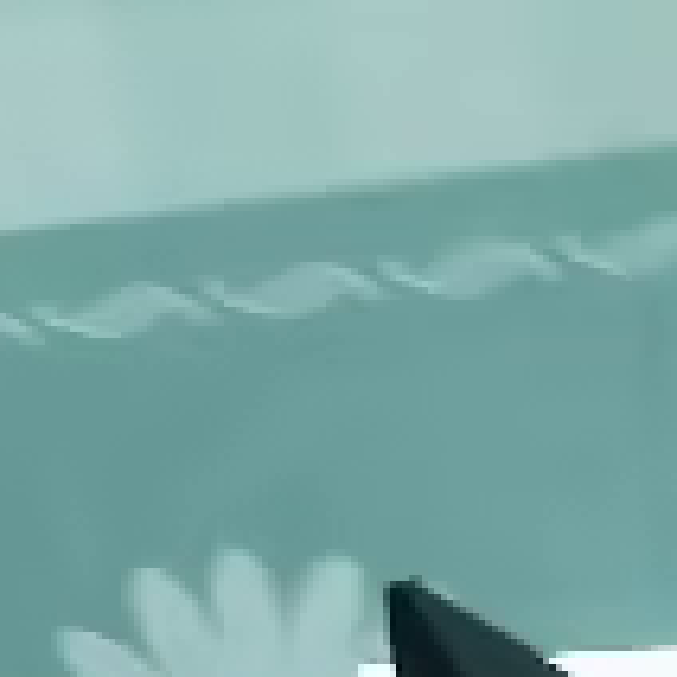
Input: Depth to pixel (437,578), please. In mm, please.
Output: Around 335mm.
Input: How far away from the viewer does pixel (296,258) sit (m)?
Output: Somewhere near 0.306m.
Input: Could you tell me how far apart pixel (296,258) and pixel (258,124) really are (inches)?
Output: My estimate is 1.2in.
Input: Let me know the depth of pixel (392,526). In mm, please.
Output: Approximately 329mm.
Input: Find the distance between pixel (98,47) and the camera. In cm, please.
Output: Roughly 28.6cm from the viewpoint.
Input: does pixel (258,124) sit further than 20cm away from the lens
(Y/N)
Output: Y
